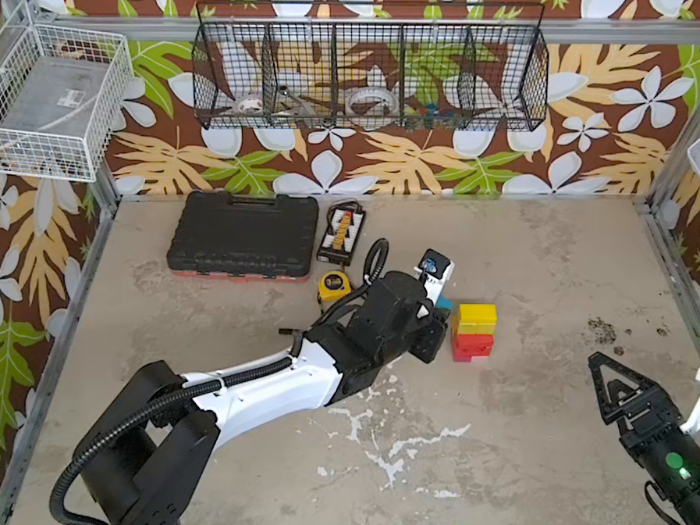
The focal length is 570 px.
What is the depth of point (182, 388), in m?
0.494
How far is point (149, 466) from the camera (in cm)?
46.0
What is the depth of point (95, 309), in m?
1.075
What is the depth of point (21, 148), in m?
0.789
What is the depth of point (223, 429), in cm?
48.7
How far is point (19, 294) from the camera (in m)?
0.941
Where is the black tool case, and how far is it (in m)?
(226, 236), 1.105 m
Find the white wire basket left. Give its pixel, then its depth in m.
(45, 100), 0.869 m
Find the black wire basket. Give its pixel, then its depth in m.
(314, 64), 1.006 m
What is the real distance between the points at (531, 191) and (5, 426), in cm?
109.2
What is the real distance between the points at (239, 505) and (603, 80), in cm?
94.8
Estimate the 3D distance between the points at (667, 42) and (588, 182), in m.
0.332
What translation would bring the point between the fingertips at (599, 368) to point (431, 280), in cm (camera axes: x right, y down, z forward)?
-18.8, -10.1, 7.6
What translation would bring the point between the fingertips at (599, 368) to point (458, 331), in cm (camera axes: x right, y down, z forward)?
-11.7, -0.7, 27.2
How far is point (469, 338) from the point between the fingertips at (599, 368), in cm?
29.7
